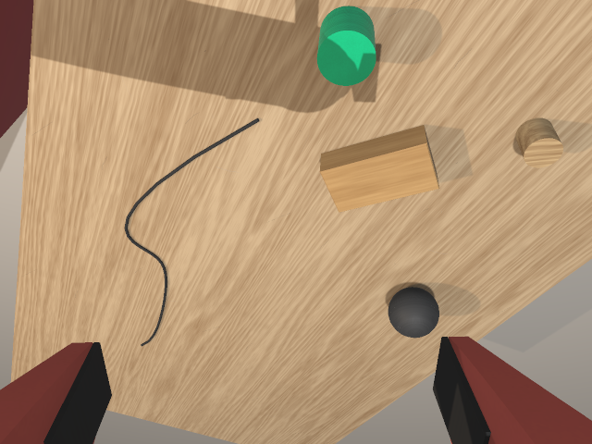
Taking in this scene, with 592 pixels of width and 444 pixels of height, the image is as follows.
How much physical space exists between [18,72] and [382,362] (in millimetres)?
1039

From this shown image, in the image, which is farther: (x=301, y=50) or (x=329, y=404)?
(x=329, y=404)

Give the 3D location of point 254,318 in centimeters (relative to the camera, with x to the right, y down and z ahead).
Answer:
(-5.4, 12.6, 64.8)

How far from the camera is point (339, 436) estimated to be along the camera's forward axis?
883 mm

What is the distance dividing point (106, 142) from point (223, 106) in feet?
0.405

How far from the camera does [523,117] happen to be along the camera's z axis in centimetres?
41.1

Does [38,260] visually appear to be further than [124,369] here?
No

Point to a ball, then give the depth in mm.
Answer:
(413, 312), 536 mm

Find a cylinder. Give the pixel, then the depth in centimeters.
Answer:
(346, 46), 33.8 centimeters

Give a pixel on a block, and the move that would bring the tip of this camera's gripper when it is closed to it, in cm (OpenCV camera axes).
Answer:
[379, 169], offset (7.7, -7.6, 31.7)

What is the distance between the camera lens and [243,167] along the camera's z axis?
0.473m

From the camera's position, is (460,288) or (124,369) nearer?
(460,288)

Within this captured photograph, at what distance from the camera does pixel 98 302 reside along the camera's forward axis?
2.136 feet

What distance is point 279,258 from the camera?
0.561 m

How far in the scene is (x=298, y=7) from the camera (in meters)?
0.364

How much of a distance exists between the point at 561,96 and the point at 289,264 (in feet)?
1.032

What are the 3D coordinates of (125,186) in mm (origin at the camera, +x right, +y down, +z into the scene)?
(-173, -36, 503)

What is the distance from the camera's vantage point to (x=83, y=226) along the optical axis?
550mm

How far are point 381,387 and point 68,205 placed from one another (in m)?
0.506

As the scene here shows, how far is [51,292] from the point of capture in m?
0.645
